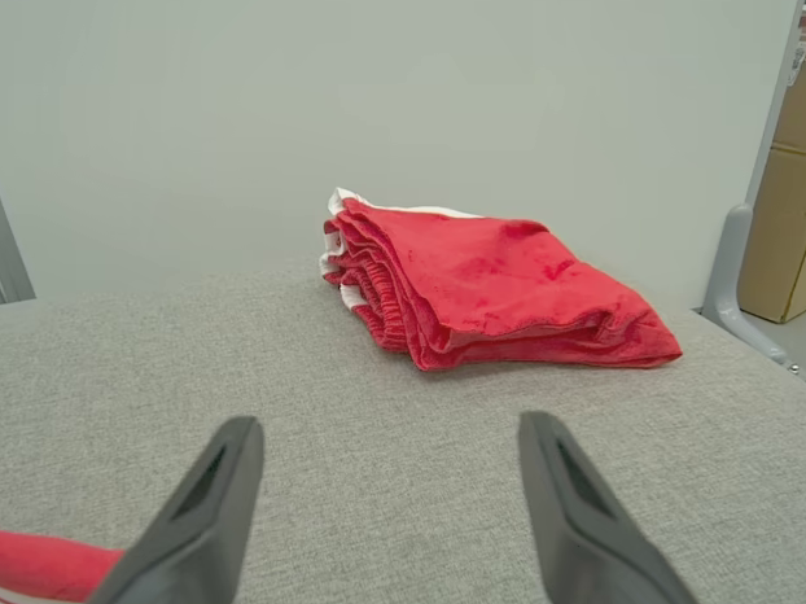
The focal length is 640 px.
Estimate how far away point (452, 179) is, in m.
0.782
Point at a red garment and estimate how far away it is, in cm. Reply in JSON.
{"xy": [467, 289], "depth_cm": 33.2}
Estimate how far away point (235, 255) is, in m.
0.761
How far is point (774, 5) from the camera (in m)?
0.766
